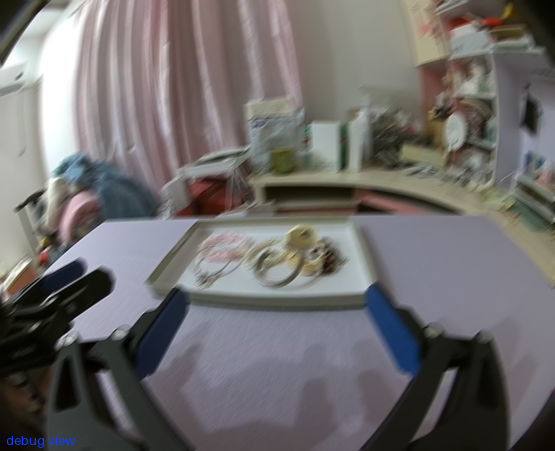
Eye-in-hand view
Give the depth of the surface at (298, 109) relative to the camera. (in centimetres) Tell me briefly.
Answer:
82.0 cm from the camera.
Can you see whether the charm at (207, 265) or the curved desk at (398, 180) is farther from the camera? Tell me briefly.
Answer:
Looks like the curved desk.
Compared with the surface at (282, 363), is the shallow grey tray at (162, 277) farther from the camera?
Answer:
Yes.
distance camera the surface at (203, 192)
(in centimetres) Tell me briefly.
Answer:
80.9 cm.
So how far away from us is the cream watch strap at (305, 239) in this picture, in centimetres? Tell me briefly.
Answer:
33.1 cm or so.
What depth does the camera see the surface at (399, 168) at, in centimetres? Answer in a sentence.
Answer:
I'd say 77.8 cm.
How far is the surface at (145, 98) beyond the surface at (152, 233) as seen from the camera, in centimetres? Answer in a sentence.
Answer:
The gap is 44.2 cm.
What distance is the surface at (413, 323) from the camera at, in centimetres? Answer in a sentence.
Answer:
The surface at (413, 323) sits about 6.7 cm away.
